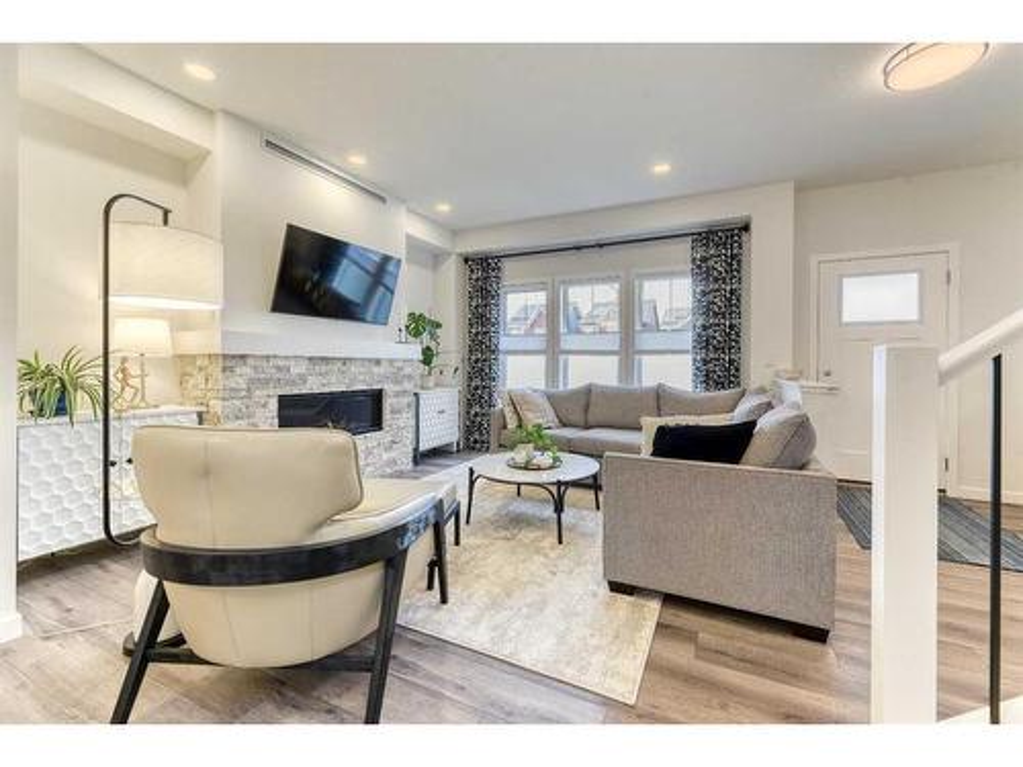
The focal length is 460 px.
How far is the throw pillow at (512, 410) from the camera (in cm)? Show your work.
Edge pixels: (507, 390), (513, 429)
True span ≈ 39.0 cm
Span in pixels = √((513 − 507)² + (429 − 390)²) = 39 px
Distance from the camera = focal length × true span / span in pixels = 460 × 39.0 / 39 = 460.0 cm
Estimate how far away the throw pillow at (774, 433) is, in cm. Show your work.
Edge pixels: (750, 443), (816, 443)
True span ≈ 26.9 cm
Span in pixels = 816 − 750 = 66 px
Distance from the camera = focal length × true span / span in pixels = 460 × 26.9 / 66 = 187.5 cm
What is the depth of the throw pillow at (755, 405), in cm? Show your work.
Edge pixels: (734, 420), (768, 394)
True span ≈ 24.5 cm
Span in pixels = √((768 − 734)² + (420 − 394)²) = 43 px
Distance from the camera = focal length × true span / span in pixels = 460 × 24.5 / 43 = 262.1 cm
